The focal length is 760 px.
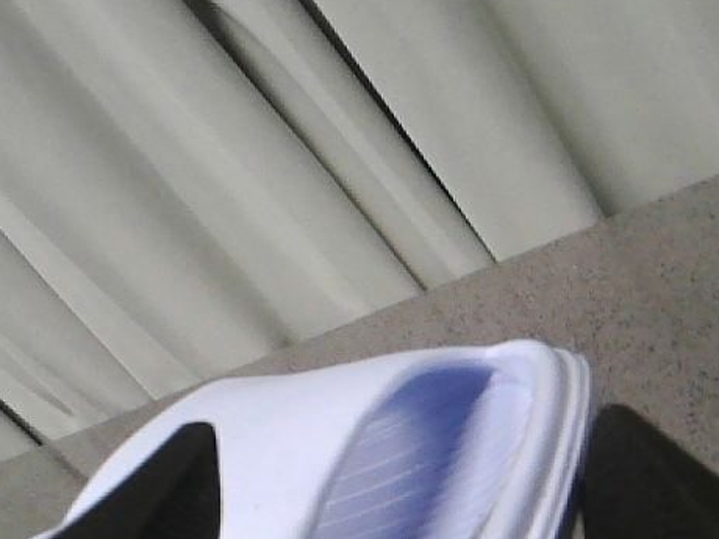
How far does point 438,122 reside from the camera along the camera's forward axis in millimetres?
569

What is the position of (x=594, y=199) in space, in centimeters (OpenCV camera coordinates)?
(18.4, -5.5, 59.0)

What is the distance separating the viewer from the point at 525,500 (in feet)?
0.417

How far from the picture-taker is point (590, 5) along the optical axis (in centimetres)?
51.7

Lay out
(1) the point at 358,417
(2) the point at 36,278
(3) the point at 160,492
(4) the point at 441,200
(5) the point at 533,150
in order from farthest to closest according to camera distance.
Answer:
1. (2) the point at 36,278
2. (4) the point at 441,200
3. (5) the point at 533,150
4. (1) the point at 358,417
5. (3) the point at 160,492

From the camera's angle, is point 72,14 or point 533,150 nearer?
point 533,150

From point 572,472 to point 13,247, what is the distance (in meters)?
0.796

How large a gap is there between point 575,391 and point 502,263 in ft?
1.596

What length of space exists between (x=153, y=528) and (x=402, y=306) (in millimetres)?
594

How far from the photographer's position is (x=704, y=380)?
38.8cm

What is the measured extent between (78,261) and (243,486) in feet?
1.952

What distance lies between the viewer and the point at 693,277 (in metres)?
0.459

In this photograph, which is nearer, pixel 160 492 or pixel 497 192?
pixel 160 492

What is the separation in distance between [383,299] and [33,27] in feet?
1.245

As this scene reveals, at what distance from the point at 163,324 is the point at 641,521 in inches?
28.66

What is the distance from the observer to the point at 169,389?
851 mm

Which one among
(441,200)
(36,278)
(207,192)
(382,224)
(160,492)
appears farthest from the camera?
(36,278)

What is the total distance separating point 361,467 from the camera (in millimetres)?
199

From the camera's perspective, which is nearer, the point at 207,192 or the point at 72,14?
the point at 72,14

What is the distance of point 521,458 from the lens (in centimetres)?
13.5

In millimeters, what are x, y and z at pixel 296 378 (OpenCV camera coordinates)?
(-20, 34, 240)

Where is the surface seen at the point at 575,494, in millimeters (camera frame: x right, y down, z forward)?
(36, 37, 125)

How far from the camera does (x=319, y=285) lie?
2.349 feet
